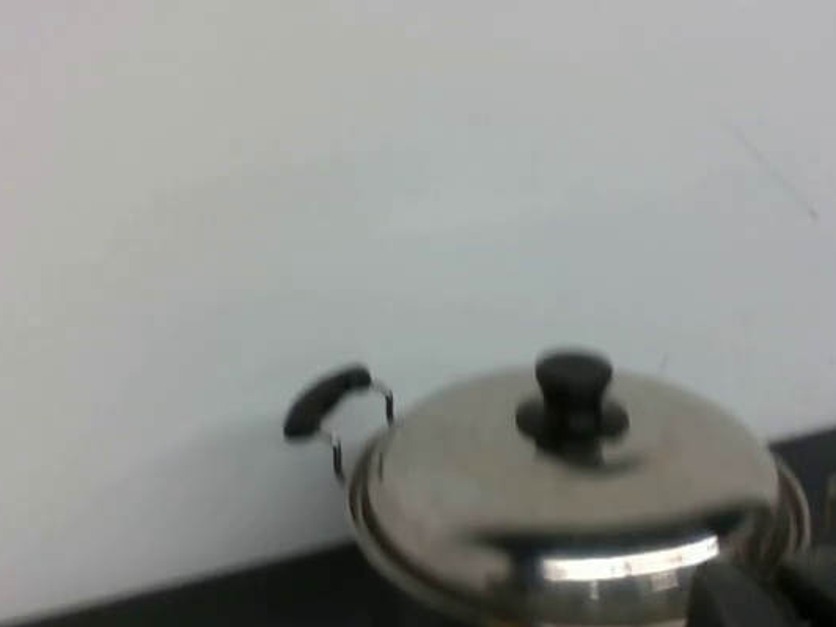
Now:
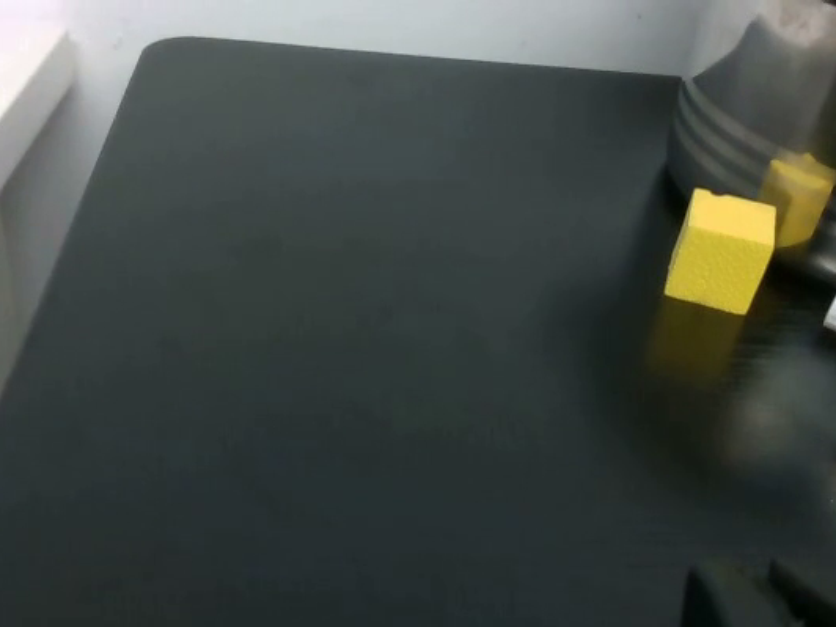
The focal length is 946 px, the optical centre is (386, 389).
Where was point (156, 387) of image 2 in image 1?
out of view
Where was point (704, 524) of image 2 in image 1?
out of view
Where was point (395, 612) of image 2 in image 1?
out of view
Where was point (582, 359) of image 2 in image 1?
out of view
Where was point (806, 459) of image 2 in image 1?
out of view
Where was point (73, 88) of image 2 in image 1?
out of view
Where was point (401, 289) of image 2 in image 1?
out of view
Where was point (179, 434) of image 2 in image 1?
out of view
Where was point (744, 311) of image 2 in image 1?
out of view
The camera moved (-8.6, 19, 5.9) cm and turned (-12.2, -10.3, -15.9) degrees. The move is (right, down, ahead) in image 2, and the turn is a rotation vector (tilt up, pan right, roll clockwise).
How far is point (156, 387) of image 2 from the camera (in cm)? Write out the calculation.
Match in image 1: out of view, so can't triangulate
Depth by eye ≈ 34.8 cm
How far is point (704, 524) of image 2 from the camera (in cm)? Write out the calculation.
Match in image 1: out of view, so can't triangulate
Depth by eye ≈ 31.8 cm
